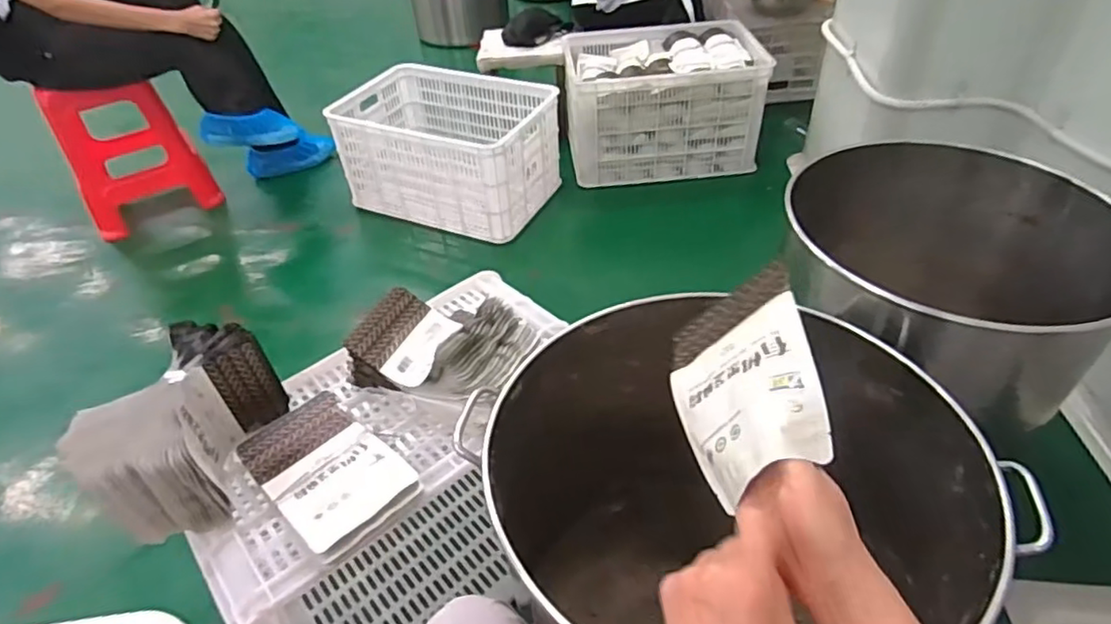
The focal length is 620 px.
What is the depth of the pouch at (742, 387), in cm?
53.4
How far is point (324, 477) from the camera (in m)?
0.75
